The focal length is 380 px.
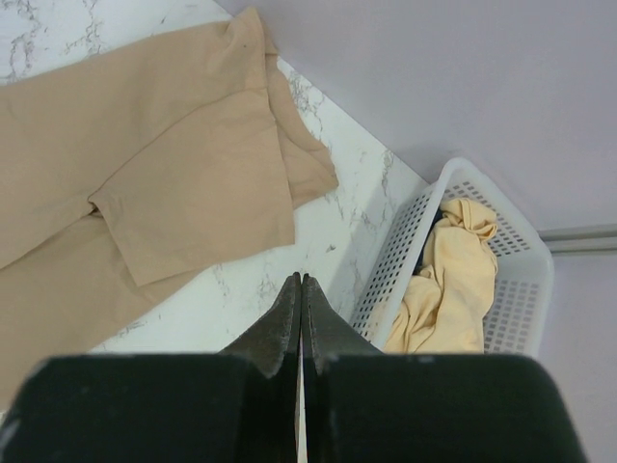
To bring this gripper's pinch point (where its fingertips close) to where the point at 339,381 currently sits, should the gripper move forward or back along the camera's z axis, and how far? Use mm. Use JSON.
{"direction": "back", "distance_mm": 116}

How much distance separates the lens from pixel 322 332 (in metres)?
0.089

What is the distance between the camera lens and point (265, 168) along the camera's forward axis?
0.440m

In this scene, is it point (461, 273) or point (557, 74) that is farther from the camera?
point (461, 273)

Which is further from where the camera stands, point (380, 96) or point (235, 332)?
point (380, 96)

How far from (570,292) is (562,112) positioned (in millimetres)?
271

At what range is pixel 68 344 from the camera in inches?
13.01

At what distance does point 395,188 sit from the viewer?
0.539 metres

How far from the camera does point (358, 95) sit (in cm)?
46.7

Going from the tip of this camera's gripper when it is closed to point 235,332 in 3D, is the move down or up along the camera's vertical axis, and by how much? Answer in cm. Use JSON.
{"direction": "down", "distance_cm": 8.7}

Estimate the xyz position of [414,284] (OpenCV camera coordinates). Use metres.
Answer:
(0.125, 0.060, 0.438)

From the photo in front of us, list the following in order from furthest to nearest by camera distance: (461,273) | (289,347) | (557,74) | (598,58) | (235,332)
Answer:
(461,273), (235,332), (557,74), (598,58), (289,347)

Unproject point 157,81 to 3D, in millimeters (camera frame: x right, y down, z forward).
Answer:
(-153, -154, 383)

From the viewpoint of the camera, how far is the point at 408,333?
0.431 m

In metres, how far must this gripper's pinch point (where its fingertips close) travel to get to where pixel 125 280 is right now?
0.271

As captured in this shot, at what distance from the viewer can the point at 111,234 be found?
1.164 ft

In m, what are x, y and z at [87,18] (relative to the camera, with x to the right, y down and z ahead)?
(-0.213, -0.207, 0.362)

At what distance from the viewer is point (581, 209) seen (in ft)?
1.562

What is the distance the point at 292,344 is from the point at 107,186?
33.6 cm

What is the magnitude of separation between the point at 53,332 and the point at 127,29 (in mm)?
301

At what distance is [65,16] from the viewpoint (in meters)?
0.353

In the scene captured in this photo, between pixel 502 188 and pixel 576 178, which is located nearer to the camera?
pixel 576 178

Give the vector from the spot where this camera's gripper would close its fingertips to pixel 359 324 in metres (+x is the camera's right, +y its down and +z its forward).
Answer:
(0.063, 0.087, 0.294)

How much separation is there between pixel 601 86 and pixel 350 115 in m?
0.273

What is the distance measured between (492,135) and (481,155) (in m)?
0.043

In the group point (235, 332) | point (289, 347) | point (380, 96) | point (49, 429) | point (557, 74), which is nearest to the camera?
point (49, 429)

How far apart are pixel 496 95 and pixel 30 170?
442 millimetres
